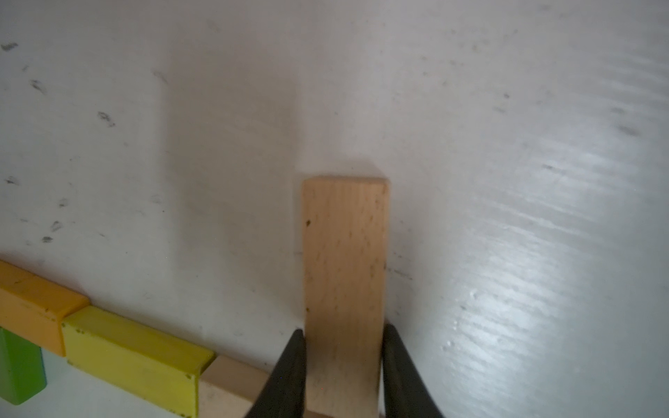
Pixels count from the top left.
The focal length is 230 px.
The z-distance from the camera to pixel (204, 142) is 100mm.
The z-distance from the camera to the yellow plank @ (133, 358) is 113mm.
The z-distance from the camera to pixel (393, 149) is 82mm.
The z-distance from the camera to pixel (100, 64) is 106mm.
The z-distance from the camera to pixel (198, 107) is 98mm.
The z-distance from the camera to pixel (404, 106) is 78mm.
